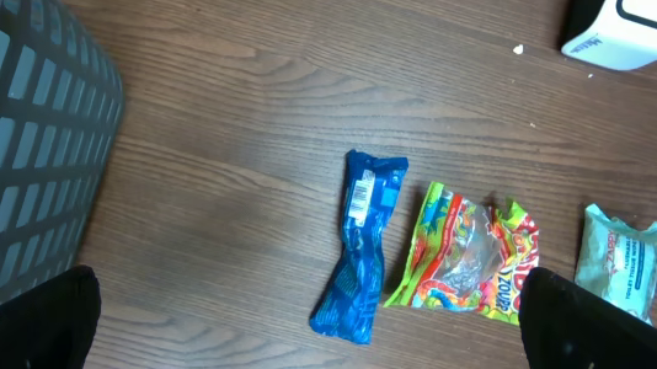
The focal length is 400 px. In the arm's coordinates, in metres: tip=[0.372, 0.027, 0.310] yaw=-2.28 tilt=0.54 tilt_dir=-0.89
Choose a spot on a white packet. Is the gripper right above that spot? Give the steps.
White packet: pixel (618, 269)
Where the gripper would land: (270, 203)
Error right in the picture ≈ 0.345 m
Error up in the picture ≈ -0.064 m
Picture right, in the arm's axes = (cos(yaw), sin(yaw)) = (cos(-2.28), sin(-2.28)) = (-0.651, -0.759)
Picture up, in the arm's axes = (-sin(yaw), cos(yaw)) = (0.759, -0.651)
Move = error right × picture right + error up × picture up = 0.345 × (-0.651, -0.759) + (-0.064) × (0.759, -0.651) = (-0.273, -0.220) m
Target = tip + move = (0.372, 0.027) + (-0.273, -0.220) = (0.099, -0.193) m
Length of the move = √((-0.273)² + (-0.220)²) = 0.351 m
Lined up (within 0.02 m)? 0.351 ≥ 0.02, so no
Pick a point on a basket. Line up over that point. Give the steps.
Basket: pixel (16, 99)
Where the gripper would land: (270, 203)
Error right in the picture ≈ -0.136 m
Error up in the picture ≈ 0.066 m
Picture right, in the arm's axes = (cos(yaw), sin(yaw)) = (cos(-2.28), sin(-2.28)) = (-0.651, -0.759)
Picture up, in the arm's axes = (-sin(yaw), cos(yaw)) = (0.759, -0.651)
Move = error right × picture right + error up × picture up = -0.136 × (-0.651, -0.759) + 0.066 × (0.759, -0.651) = (0.139, 0.060) m
Target = tip + move = (0.372, 0.027) + (0.139, 0.060) = (0.511, 0.087) m
Length of the move = √(0.139² + 0.060²) = 0.151 m
Lined up already (within 0.02 m)? 0.151 ≥ 0.02, so no
